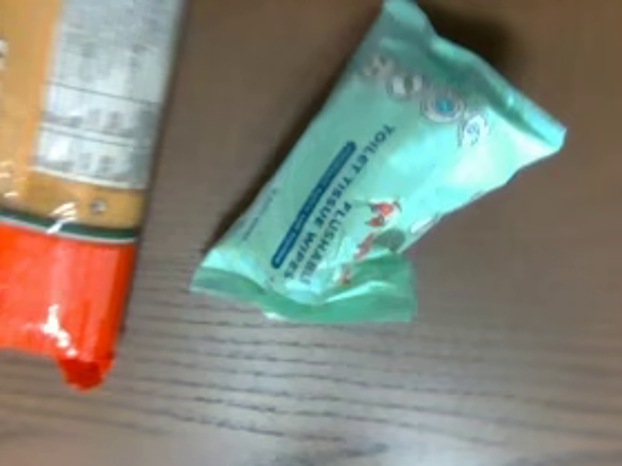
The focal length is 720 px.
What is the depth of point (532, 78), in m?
0.275
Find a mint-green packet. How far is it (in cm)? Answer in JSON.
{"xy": [425, 132], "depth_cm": 23.2}
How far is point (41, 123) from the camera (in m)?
0.256
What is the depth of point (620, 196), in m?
0.278
